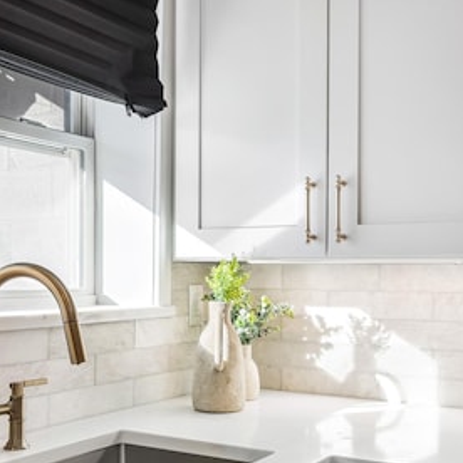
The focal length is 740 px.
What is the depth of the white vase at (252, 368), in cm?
213.3
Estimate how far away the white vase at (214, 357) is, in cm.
194.2
